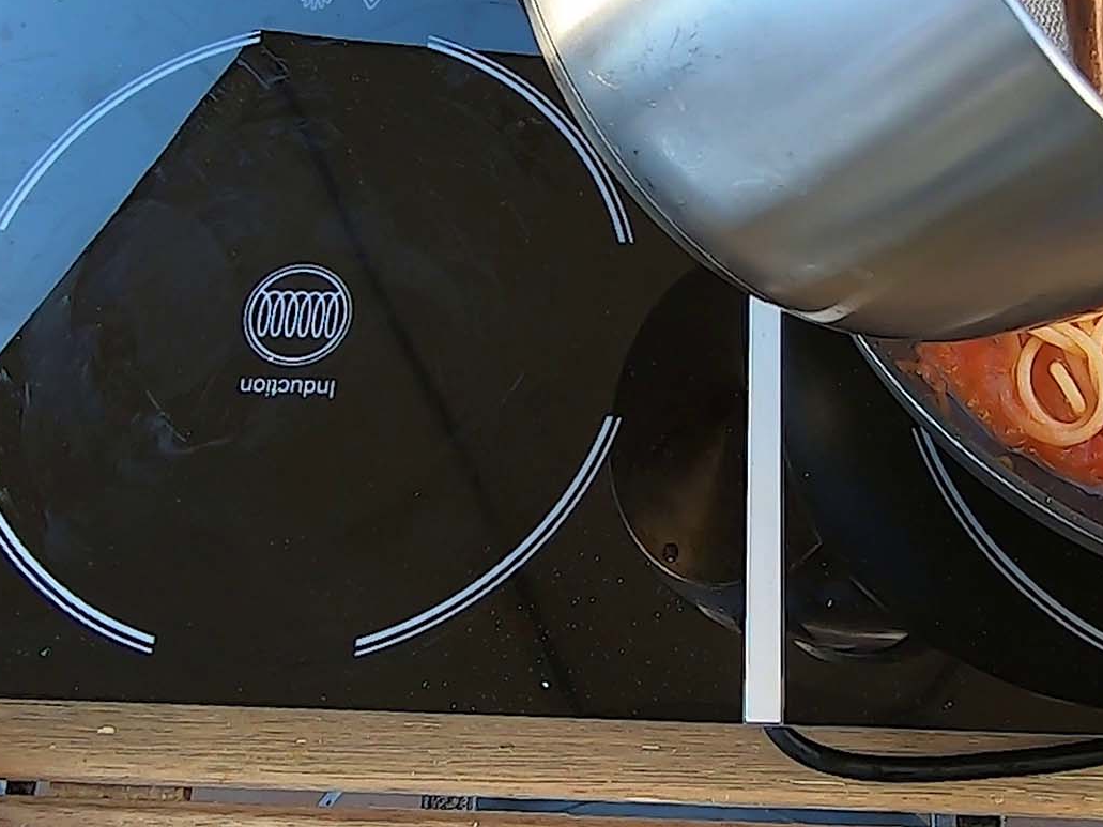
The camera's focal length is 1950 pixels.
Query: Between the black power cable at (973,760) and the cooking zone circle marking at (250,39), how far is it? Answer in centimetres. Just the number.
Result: 33.0
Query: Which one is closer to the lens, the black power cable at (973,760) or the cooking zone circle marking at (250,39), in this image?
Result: black power cable
